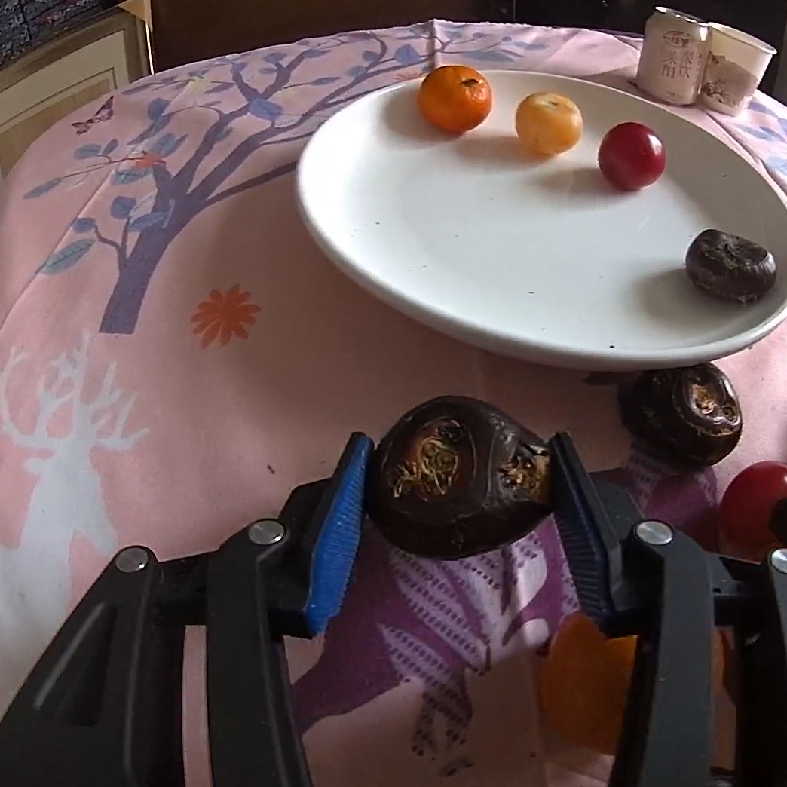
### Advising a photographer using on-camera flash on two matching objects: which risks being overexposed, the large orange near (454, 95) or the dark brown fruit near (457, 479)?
the dark brown fruit

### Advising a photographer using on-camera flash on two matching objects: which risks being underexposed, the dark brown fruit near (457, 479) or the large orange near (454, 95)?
the large orange

